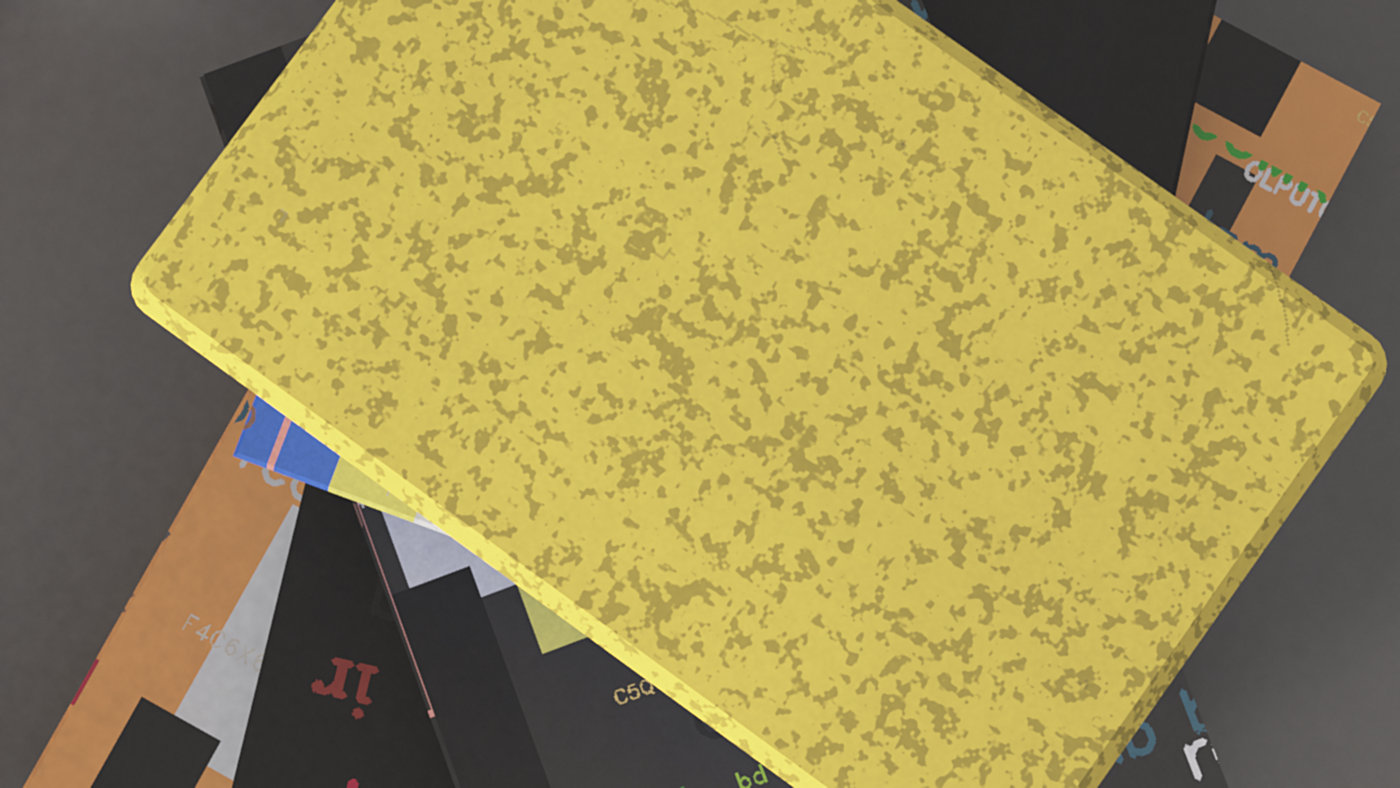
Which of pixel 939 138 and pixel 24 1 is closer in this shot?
pixel 939 138

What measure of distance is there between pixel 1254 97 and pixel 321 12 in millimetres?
182

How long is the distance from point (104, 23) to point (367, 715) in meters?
0.149

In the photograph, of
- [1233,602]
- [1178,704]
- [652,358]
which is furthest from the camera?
[1233,602]

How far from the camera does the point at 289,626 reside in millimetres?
420

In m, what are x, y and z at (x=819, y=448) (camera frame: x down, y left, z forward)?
(0.005, -0.012, 0.232)

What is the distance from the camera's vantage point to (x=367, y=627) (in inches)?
16.51

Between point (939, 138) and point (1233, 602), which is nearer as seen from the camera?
point (939, 138)

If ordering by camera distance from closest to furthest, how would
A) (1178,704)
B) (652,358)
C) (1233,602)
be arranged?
(652,358) → (1178,704) → (1233,602)

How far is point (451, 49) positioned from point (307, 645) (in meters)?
0.205

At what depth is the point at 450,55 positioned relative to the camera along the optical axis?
9.29 inches

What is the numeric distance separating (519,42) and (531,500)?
0.153ft

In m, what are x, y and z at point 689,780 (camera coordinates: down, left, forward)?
(0.067, 0.002, 0.402)

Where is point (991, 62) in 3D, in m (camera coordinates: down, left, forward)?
(-0.061, -0.054, 0.427)

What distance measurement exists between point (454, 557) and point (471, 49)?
7.17 inches

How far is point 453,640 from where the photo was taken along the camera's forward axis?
0.404 m

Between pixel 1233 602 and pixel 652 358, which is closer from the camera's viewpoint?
pixel 652 358

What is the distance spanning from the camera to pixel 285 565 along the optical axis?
0.421 meters

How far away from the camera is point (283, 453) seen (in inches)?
14.75

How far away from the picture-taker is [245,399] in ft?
1.438

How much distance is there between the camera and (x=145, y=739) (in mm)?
432

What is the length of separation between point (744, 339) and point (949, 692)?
4.1 centimetres

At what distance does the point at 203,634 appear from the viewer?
434 mm
